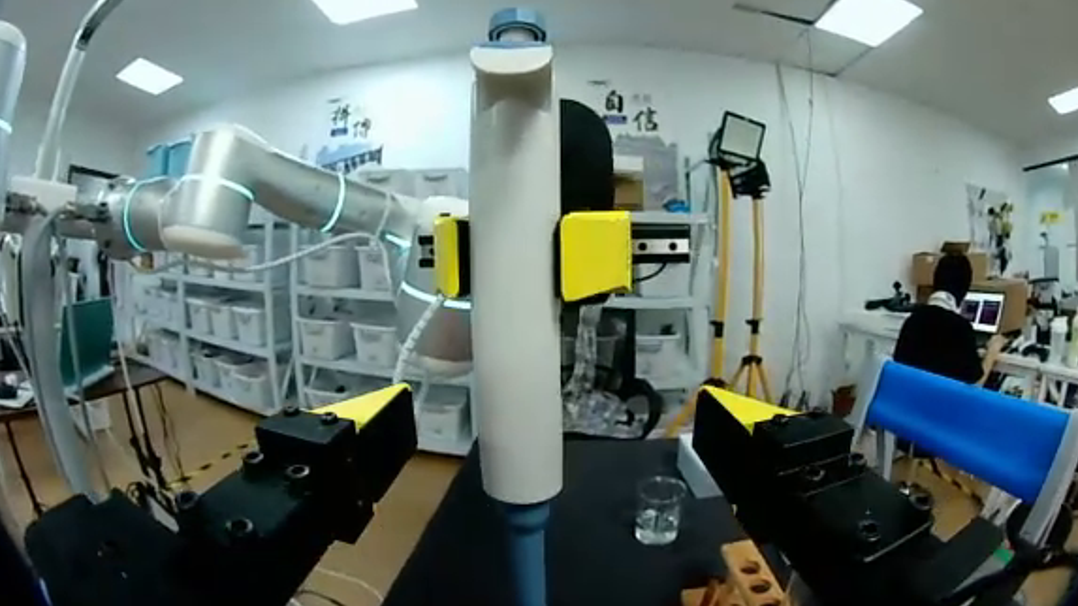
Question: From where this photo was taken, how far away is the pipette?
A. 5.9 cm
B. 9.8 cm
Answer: B.

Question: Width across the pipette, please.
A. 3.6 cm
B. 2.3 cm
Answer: B.

